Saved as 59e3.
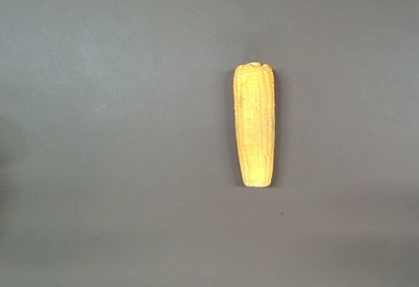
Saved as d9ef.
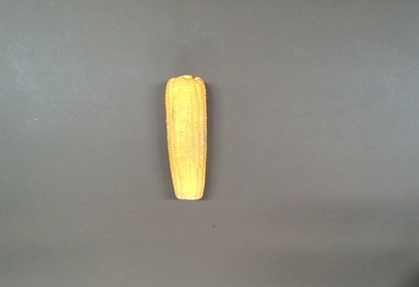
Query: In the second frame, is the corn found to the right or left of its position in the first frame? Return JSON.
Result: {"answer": "left"}
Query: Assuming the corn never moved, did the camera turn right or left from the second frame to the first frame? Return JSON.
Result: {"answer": "left"}
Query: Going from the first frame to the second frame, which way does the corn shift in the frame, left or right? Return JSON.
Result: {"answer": "left"}
